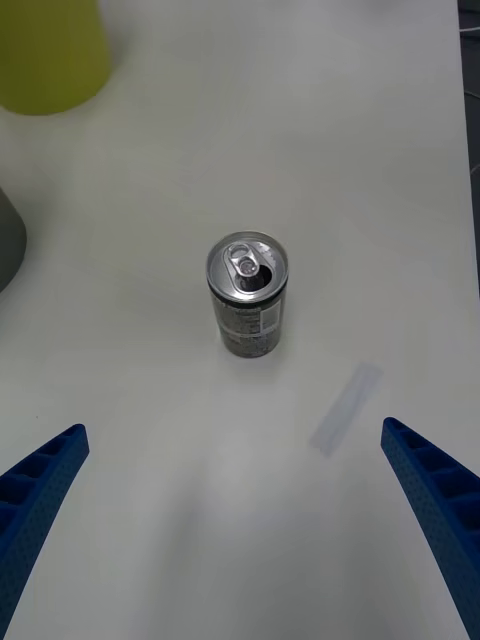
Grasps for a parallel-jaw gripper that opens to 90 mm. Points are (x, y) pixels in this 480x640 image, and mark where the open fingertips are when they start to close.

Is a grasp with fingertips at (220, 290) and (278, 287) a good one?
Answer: No

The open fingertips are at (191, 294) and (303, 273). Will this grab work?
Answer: Yes

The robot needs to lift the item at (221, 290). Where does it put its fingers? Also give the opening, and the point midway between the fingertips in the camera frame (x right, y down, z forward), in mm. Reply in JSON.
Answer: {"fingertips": [[196, 292], [302, 285]], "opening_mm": 74, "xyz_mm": [7, -23, 273]}

